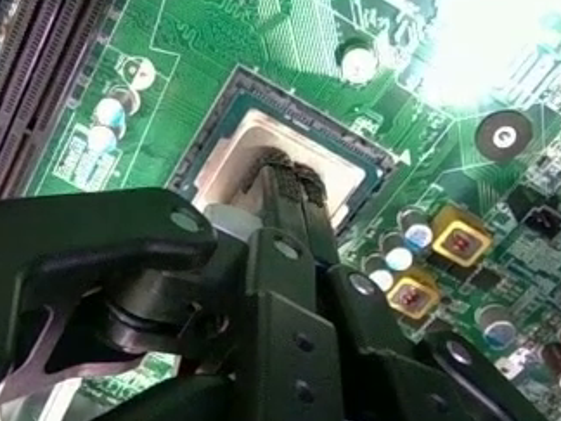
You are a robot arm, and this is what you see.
viewer distance to the spot at (x=359, y=61): 15 centimeters
depth of the spot at (x=51, y=293): 9 centimeters
closer to viewer the spot at (x=459, y=271) vs the spot at (x=148, y=25): the spot at (x=148, y=25)
